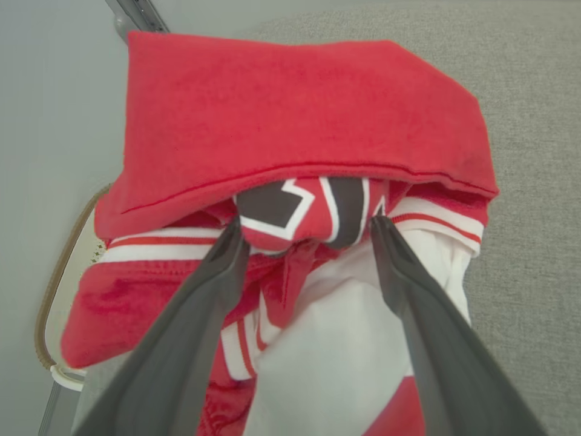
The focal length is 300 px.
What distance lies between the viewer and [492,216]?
0.165 meters

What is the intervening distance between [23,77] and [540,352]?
0.605 metres

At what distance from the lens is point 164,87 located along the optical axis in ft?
0.338

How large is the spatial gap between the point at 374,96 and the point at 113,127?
1.916ft

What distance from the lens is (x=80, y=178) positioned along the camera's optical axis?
494 millimetres

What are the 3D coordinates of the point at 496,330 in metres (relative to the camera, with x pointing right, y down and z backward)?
(0.104, 0.057, -0.144)

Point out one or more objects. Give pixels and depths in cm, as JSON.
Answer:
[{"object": "garment", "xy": [303, 120], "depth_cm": 9.6}]

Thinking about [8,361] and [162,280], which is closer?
[162,280]

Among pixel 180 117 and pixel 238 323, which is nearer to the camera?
pixel 180 117

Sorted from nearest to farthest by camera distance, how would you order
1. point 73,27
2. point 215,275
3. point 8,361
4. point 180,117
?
point 215,275
point 180,117
point 8,361
point 73,27

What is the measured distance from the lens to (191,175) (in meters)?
0.097

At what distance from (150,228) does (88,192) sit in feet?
1.635

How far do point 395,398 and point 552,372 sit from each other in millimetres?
92

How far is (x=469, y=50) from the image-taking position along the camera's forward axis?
0.222 meters

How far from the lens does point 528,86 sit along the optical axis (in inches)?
7.67

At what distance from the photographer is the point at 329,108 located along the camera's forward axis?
0.097 m

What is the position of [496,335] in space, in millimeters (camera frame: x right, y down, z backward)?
(103, 59, -143)

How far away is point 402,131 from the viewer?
0.099 m
